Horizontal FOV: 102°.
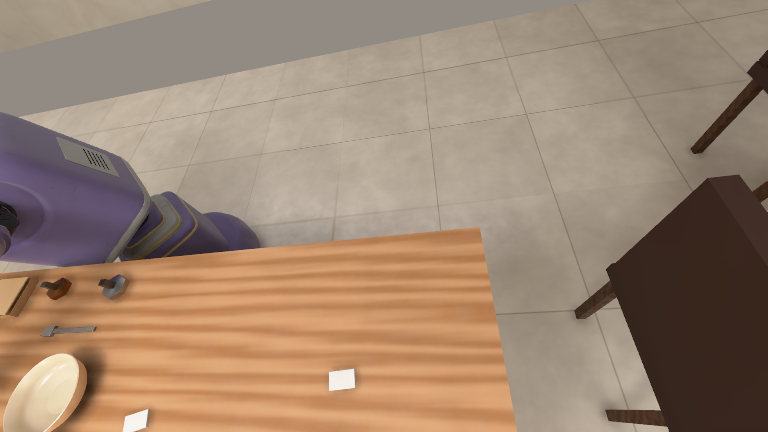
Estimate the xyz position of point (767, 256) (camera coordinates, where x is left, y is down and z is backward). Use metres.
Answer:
(-0.610, 0.064, -0.501)

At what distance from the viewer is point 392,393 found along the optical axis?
66.7cm

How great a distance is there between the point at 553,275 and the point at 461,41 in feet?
6.386

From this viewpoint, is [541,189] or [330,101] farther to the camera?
[330,101]

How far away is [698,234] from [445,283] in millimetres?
508

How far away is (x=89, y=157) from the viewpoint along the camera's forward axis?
1.142 m

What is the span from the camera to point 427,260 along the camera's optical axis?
80.5 cm

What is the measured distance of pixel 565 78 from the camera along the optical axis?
80.48 inches

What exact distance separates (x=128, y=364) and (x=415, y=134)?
1.771 m

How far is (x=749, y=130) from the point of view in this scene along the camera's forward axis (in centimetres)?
160.3

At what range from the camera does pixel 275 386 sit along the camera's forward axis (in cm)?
72.2

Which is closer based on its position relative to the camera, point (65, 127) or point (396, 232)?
point (396, 232)

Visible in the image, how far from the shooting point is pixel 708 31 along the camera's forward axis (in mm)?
2003

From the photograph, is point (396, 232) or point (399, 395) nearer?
point (399, 395)

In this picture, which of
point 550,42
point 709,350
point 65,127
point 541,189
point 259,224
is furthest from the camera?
point 65,127

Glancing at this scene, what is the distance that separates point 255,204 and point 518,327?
1.654m

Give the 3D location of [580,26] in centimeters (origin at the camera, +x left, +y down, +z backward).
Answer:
(-142.1, -137.1, -227.6)

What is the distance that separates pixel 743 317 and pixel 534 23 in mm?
2535

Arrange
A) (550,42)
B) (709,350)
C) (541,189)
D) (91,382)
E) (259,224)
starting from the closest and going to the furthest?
(709,350)
(91,382)
(541,189)
(259,224)
(550,42)

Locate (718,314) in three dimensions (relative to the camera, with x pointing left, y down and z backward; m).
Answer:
(-0.631, 0.186, -0.593)

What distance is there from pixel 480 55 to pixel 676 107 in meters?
1.232

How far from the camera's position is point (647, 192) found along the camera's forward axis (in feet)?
5.068

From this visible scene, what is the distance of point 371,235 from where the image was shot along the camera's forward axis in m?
1.735
